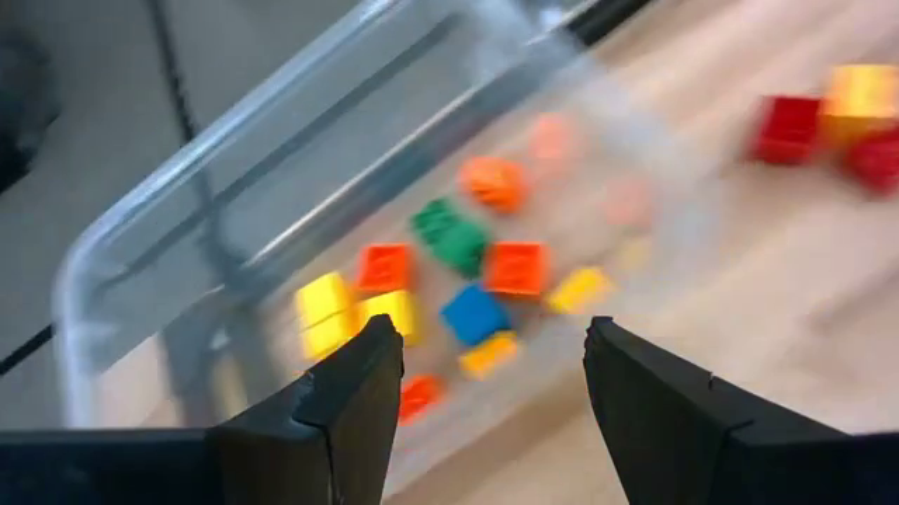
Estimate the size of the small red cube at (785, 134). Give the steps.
Actual span ≈ 3.6 cm
Edge pixels: (783, 163), (788, 97)
Apparent span = √((788 − 783)² + (163 − 97)²) = 66 px
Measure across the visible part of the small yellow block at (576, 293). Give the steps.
Actual span ≈ 3.3 cm
Edge pixels: (555, 310), (603, 273)
Apparent span = √((603 − 555)² + (310 − 273)²) = 61 px
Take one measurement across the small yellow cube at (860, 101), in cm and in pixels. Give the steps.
Actual span ≈ 3.8 cm
Edge pixels: (860, 65), (860, 136)
Apparent span = 136 − 65 = 71 px
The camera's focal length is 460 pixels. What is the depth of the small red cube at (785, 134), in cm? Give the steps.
Depth = focal length × actual span / apparent span = 460 × 3.6 / 66 = 25.1 cm
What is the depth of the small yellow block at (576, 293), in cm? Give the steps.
Depth = focal length × actual span / apparent span = 460 × 3.3 / 61 = 24.9 cm
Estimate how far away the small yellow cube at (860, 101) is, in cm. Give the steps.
Depth = focal length × actual span / apparent span = 460 × 3.8 / 71 = 24.6 cm
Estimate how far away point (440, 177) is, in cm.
35.1
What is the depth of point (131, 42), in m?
2.318
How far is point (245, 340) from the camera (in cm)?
36.0
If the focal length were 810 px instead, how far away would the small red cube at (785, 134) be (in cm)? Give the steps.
Depth = focal length × actual span / apparent span = 810 × 3.6 / 66 = 44.2 cm
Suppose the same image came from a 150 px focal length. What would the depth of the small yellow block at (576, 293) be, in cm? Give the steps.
Depth = focal length × actual span / apparent span = 150 × 3.3 / 61 = 8.1 cm
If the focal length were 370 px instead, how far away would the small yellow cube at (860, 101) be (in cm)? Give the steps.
Depth = focal length × actual span / apparent span = 370 × 3.8 / 71 = 19.8 cm
